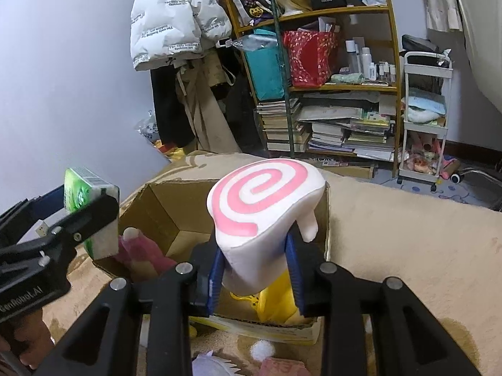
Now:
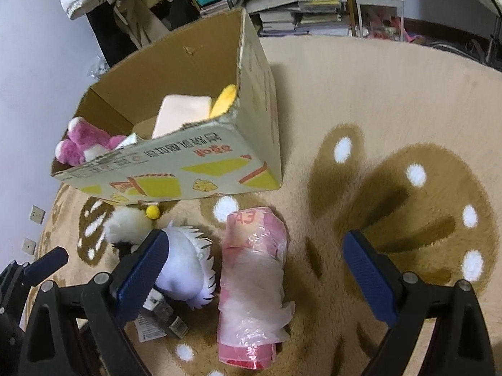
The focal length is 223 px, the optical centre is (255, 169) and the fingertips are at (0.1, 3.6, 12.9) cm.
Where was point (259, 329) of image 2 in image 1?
out of view
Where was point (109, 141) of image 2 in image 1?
[160, 261]
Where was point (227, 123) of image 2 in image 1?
[306, 330]
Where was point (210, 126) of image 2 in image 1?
[290, 329]
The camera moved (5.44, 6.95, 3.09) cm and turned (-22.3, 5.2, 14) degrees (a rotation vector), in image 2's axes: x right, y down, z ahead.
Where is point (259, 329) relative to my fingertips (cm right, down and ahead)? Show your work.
Match in image 1: out of view, so can't triangulate
Depth ≈ 12.9 cm
Right of the camera ≈ 0.3 cm
Down from the camera ≈ 11.5 cm
From the fingertips = (right, down, depth) - fingertips = (0.3, 11.5, 12.9) - (0.1, 3.6, 12.9) = (0.2, 7.9, 0.0) cm
Is that point where the fingertips would close? no
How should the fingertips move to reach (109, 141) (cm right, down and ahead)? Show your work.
Match in image 1: (160, 261)
Lens distortion: too large to triangulate
Depth ≈ 21.8 cm
Right of the camera ≈ -17.0 cm
Down from the camera ≈ -3.3 cm
From the fingertips = (right, down, depth) - fingertips = (-17.0, -3.3, 21.8) - (0.1, 3.6, 12.9) = (-17.1, -6.9, 8.9) cm
Is that point where the fingertips would close? no
